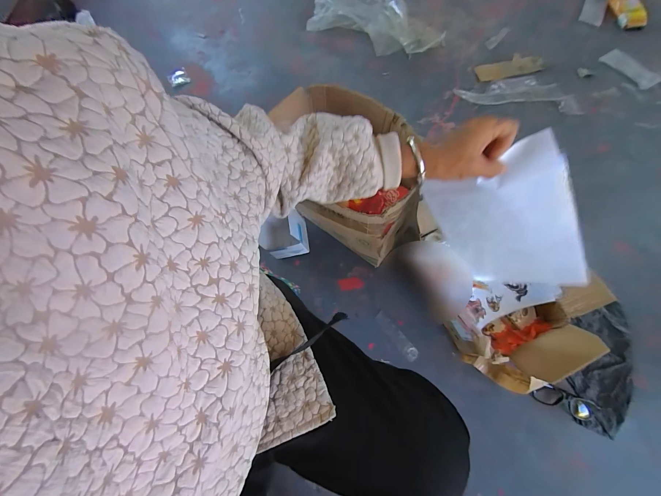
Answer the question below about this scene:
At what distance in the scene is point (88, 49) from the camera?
0.471ft

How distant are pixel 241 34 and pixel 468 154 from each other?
3.968ft

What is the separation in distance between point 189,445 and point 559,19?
177.8 centimetres

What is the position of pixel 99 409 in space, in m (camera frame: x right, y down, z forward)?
(-0.123, 0.086, 0.153)

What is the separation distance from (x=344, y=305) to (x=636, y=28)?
1.619 m

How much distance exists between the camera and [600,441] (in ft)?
2.052

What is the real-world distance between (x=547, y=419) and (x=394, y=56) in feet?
4.018

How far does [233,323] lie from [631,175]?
1.210m

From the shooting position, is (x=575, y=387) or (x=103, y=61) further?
(x=575, y=387)

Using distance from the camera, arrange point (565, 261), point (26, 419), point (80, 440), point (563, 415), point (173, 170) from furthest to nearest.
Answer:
point (563, 415), point (565, 261), point (173, 170), point (80, 440), point (26, 419)

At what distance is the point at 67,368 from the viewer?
0.456ft

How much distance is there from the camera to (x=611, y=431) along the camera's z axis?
628 millimetres

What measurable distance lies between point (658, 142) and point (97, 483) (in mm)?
1492

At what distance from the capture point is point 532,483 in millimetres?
606

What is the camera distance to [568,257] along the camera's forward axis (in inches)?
15.97

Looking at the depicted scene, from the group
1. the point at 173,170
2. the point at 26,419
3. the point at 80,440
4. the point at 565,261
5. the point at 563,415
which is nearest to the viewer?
the point at 26,419

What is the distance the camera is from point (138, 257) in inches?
5.90

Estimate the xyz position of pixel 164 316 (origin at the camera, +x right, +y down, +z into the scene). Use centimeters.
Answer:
(-9.6, 4.0, 16.6)

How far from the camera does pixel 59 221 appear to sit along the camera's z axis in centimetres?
12.8

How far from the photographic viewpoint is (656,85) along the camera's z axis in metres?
1.023

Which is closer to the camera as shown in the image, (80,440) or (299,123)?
(80,440)

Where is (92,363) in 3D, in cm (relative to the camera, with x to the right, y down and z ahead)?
(-12.3, 5.9, 14.9)

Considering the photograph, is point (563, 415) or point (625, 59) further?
point (625, 59)
